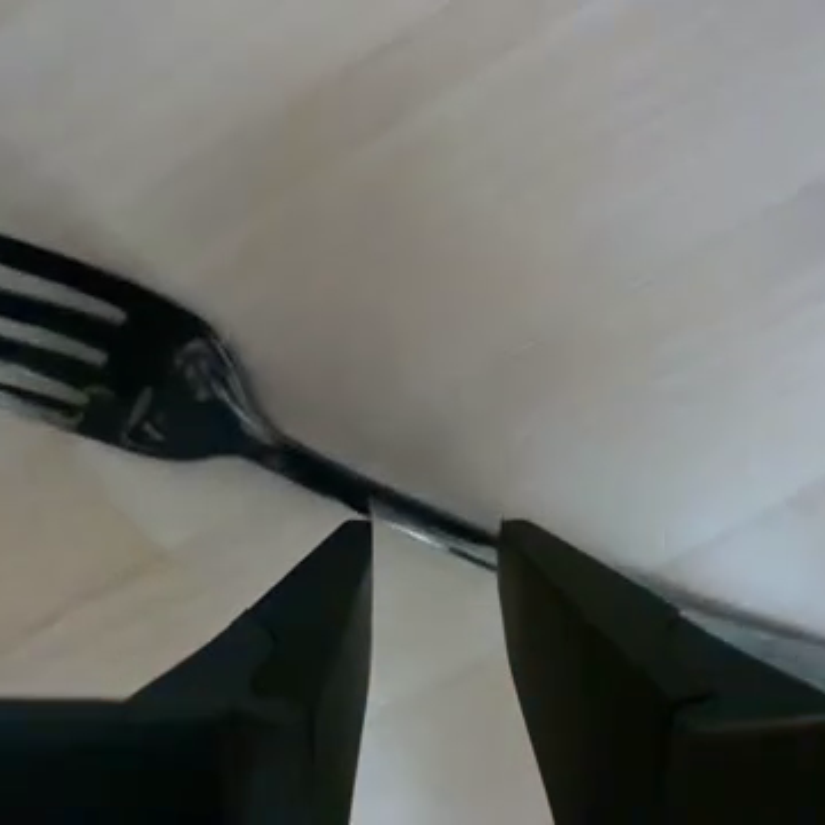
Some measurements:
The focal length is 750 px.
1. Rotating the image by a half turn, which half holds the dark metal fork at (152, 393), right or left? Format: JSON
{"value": "right"}
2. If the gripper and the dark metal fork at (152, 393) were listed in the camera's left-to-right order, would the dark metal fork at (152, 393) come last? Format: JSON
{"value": "no"}
